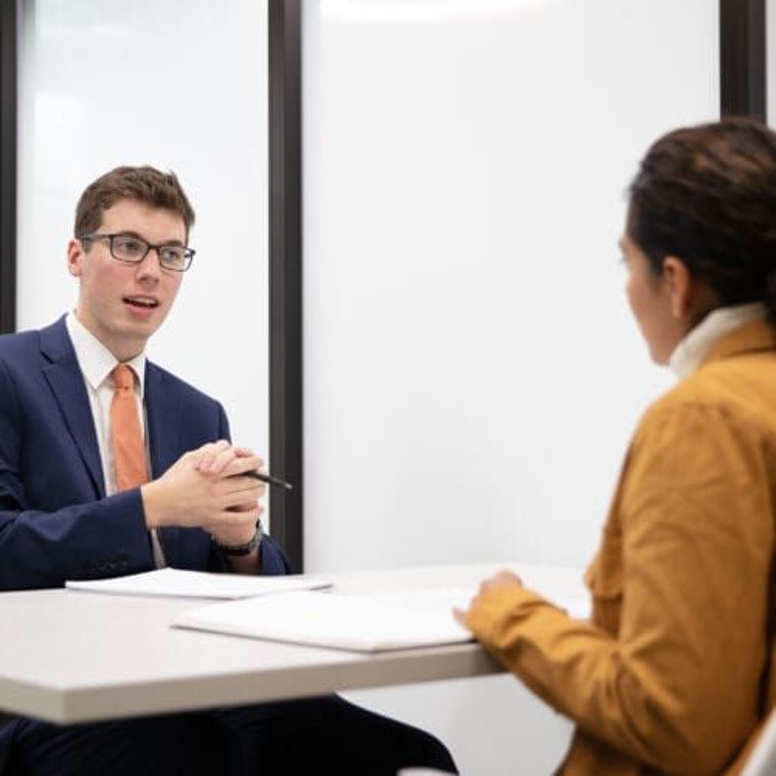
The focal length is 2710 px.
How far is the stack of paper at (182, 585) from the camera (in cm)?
265.8
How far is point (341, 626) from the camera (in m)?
2.371
